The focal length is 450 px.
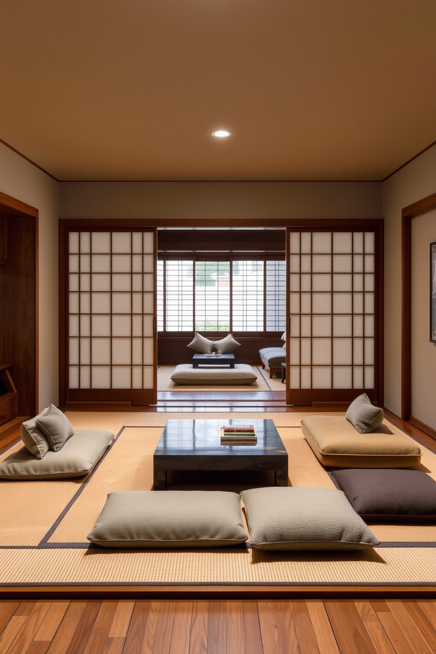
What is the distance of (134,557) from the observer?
2.24 meters

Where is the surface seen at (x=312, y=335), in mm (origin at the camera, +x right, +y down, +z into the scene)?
(1243, 107, 5906)

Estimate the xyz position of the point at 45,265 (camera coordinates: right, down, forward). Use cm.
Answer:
(-205, -73, 530)

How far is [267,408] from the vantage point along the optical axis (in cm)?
563

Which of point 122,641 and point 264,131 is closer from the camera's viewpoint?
point 122,641

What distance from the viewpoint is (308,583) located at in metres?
2.04

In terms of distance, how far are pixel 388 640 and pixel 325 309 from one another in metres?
4.45

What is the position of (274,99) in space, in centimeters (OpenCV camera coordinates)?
(42, -172, 338)

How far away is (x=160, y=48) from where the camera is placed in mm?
2705

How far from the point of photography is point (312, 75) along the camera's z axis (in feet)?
9.94

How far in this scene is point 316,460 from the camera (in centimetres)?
370

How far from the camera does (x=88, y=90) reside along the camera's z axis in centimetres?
323

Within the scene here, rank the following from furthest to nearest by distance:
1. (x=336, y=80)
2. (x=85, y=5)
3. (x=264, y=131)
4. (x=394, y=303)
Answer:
(x=394, y=303)
(x=264, y=131)
(x=336, y=80)
(x=85, y=5)

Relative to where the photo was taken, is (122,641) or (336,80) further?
(336,80)

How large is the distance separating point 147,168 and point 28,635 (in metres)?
4.53

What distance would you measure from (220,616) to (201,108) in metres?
3.39

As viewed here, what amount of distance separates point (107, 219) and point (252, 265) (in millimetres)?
4871

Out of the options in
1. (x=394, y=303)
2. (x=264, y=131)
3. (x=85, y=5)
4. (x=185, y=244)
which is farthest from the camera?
(x=185, y=244)

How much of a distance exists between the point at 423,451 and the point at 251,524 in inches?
90.3

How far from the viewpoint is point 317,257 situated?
5863 mm

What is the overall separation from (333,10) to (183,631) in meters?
3.05

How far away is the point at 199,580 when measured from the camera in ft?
6.77

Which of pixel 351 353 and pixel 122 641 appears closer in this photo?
pixel 122 641
